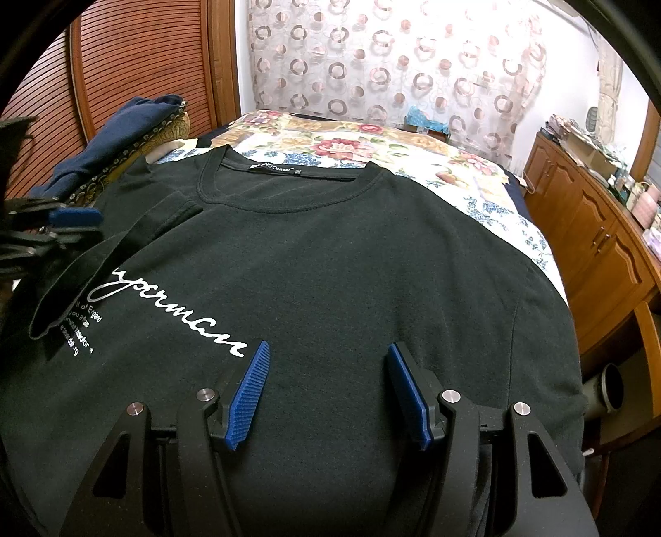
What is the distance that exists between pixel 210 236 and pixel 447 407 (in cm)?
18.8

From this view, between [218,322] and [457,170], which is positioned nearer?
[218,322]

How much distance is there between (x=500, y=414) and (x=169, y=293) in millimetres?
186

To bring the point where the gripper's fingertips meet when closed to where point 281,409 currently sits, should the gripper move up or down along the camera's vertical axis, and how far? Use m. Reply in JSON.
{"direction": "down", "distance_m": 0.020}

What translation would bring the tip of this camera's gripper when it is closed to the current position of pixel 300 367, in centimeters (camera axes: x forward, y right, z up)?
(-1.1, -1.5, -0.5)

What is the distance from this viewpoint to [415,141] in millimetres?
984

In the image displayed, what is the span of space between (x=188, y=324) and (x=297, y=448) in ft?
0.293

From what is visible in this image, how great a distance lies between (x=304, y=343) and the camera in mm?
128

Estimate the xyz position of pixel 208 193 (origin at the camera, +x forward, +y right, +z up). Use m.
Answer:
(0.217, -0.116, 0.085)

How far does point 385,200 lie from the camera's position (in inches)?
8.56

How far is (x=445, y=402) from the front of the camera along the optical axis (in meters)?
0.069

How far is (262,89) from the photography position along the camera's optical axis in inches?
59.28

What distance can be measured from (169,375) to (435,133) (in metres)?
1.708

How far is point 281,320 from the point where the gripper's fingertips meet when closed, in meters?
0.032

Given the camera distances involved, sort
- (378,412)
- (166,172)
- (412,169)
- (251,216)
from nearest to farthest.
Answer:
(378,412) → (251,216) → (166,172) → (412,169)

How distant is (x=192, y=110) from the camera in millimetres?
830

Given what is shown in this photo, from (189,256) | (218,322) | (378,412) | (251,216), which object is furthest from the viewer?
(251,216)

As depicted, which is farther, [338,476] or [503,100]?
[503,100]

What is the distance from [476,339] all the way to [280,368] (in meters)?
0.108

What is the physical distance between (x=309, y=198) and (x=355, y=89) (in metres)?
1.699

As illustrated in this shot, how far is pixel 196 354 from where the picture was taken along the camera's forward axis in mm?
117

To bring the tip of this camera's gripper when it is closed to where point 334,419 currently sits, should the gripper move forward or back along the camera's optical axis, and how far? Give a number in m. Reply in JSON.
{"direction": "back", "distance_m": 0.027}

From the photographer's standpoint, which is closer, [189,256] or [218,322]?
[218,322]

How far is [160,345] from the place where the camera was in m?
0.116

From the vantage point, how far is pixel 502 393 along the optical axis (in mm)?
104

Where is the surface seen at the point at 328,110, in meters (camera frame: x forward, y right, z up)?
(1.547, -0.006, 1.220)

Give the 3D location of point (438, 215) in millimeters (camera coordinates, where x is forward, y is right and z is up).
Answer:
(201, 93, 57)
